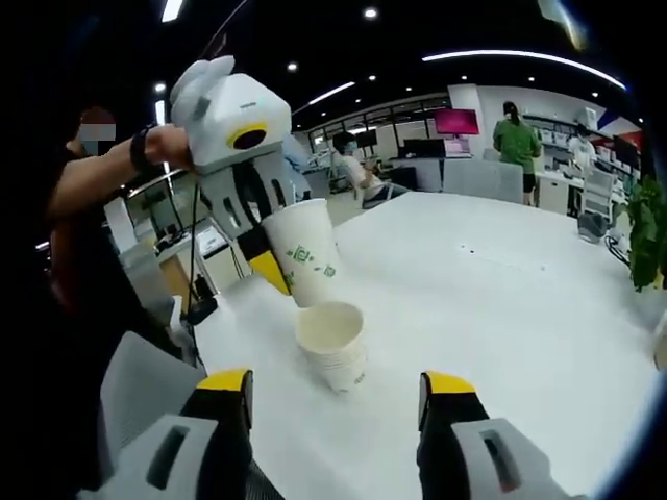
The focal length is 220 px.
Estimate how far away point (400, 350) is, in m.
0.293
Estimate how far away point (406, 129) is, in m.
4.354
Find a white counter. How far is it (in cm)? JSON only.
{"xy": [490, 302], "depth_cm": 31.8}
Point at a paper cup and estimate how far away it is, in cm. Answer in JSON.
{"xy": [304, 254], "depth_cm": 17.7}
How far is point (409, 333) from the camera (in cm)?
31.6
